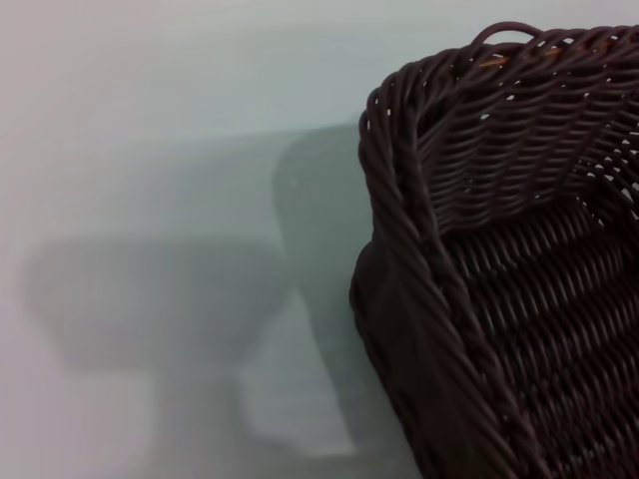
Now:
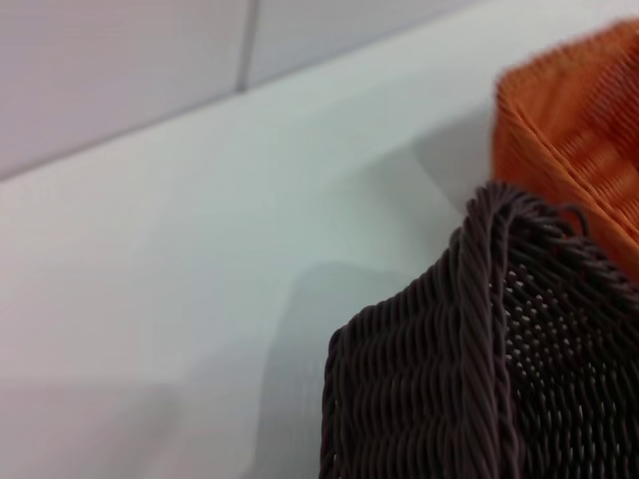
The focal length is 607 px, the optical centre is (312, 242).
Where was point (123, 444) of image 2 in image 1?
[267, 277]
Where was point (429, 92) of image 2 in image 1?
out of view
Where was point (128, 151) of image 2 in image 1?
out of view
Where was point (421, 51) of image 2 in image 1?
out of view
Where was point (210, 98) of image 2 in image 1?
out of view
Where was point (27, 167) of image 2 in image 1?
out of view
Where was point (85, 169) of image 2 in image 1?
out of view
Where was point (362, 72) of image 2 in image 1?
out of view
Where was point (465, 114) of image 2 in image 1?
out of view
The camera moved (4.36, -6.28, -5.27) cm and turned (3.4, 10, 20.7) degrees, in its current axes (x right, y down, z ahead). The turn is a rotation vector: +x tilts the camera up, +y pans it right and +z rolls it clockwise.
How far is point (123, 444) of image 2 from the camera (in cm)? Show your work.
In image 1: (267, 277)
Lens distortion: small
Corrected for the turn = (267, 277) rotated by (-3.4, -10, -20.7) degrees = (182, 348)
Shift in y = 348 - 444 = -96 px
Pixels from centre = 348 - 242 = 106 px
Depth = (focal length × move down - pixels from centre × move ahead) / shift = (607 × (-6.28) - 106 × (-5.27)) / (-96) = (-3811.96 - (-558.62)) / (-96) = -3253.34 / (-96) = 33.9 cm
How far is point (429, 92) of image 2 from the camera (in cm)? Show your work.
In image 1: out of view, so can't triangulate
Estimated depth ≈ 55.1 cm
